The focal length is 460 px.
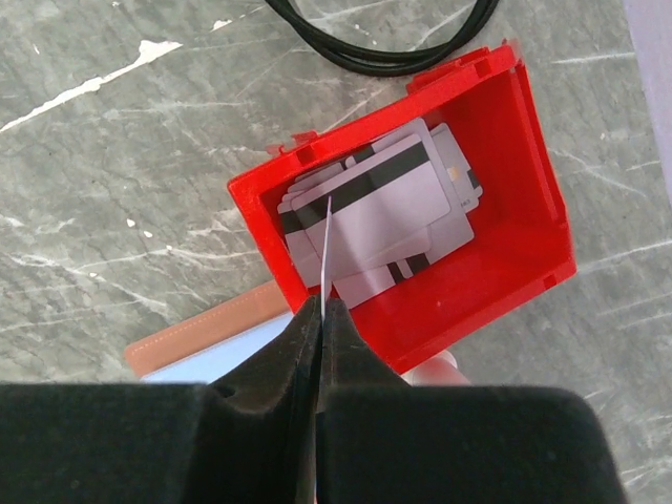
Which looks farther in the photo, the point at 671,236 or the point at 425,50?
the point at 671,236

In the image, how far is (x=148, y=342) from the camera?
262mm

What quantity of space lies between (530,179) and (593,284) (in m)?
0.133

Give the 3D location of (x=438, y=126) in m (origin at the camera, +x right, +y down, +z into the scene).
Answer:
(0.062, -0.076, 0.276)

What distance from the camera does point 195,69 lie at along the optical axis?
0.242m

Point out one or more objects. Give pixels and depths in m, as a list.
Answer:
- thin card (323, 247): 0.272 m

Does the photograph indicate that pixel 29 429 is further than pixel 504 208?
No

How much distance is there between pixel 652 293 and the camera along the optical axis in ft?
1.177

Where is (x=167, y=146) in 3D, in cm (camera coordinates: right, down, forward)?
(-9.1, -5.7, 24.7)

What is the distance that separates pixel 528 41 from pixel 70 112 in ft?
0.890

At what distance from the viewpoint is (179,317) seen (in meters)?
0.269

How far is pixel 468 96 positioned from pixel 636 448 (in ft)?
1.145

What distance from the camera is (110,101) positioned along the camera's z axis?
0.236 m

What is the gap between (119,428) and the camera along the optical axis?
3.1 centimetres

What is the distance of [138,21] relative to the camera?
23.1 centimetres

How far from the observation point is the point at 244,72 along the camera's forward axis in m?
0.249

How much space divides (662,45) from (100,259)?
14.62 inches

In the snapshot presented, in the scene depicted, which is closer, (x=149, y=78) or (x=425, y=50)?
(x=149, y=78)
